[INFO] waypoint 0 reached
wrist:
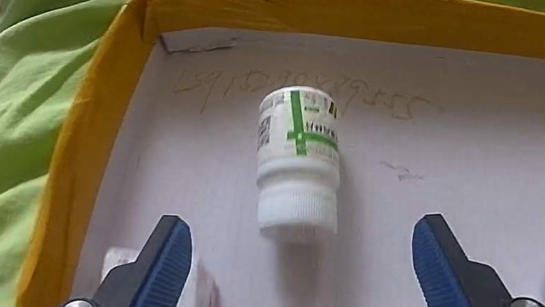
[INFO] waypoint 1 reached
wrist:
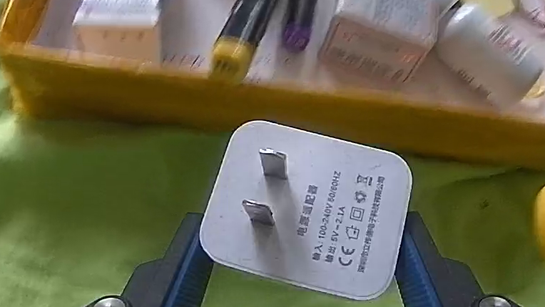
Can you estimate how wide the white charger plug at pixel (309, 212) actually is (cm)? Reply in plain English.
About 4.8 cm across.
